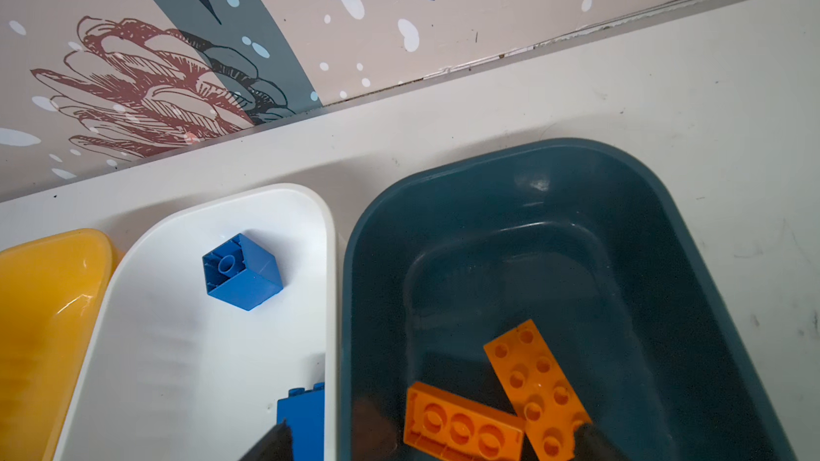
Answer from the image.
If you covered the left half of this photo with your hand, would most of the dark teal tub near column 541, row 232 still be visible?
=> yes
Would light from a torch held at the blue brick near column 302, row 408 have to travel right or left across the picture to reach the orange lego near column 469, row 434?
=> right
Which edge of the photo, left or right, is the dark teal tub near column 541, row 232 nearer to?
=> right
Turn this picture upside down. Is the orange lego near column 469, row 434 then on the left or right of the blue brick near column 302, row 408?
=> left
